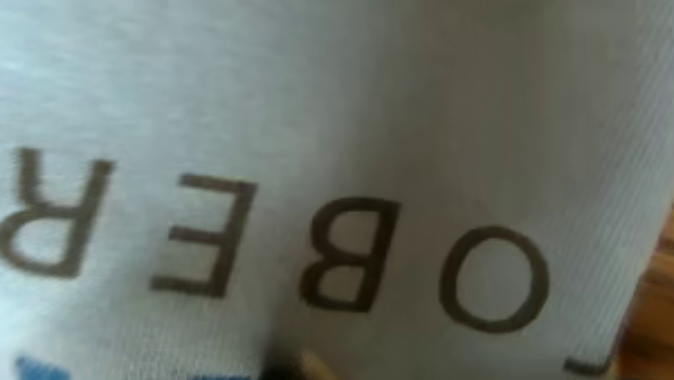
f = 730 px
How far away does the spot at (x=246, y=207) sit from the point where this was shot (centimeters)? 8.9 centimeters
how far away is the spot at (x=419, y=230) from the camera in this shot
Give it in centimeters. 8.8 centimeters
Find the depth of the spot at (x=580, y=360). Give it in centimeters. 9.0 centimeters
What depth would a depth sensor at the camera report for the spot at (x=565, y=221) (centimeters)? 8.4 centimeters
